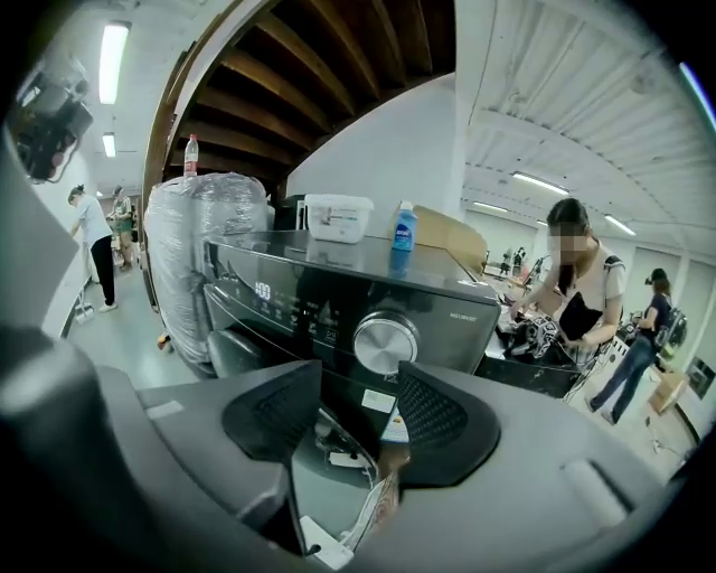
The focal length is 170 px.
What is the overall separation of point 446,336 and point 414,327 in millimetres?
33

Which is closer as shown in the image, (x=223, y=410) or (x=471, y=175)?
(x=223, y=410)

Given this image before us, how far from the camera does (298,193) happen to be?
5.778 feet

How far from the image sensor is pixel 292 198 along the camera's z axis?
3.858 ft

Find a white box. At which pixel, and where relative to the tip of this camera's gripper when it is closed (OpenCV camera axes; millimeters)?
(339, 217), offset (-37, -196, 264)

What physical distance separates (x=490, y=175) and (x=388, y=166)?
361.9 cm

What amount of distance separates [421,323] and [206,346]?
1.783 feet

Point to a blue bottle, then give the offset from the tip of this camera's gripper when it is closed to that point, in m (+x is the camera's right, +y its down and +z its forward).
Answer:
(403, 226), offset (0.109, -0.176, 0.265)

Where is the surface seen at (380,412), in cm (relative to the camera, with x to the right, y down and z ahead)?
(2.9, 17.3, 18.7)

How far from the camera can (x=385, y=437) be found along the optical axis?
196 mm

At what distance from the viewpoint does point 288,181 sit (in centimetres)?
175.2

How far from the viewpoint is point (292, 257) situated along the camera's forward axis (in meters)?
0.20

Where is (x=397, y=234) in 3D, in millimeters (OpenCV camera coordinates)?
(90, -107, 380)

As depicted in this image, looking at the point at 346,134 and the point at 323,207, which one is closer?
the point at 323,207

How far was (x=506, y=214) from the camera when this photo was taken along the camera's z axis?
4074 millimetres

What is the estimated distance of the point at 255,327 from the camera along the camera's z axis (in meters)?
0.24

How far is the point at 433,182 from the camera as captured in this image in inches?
51.93

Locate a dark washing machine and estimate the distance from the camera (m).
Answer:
[335, 290], 0.174 m

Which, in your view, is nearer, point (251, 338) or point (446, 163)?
point (251, 338)

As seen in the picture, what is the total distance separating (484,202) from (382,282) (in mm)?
5784
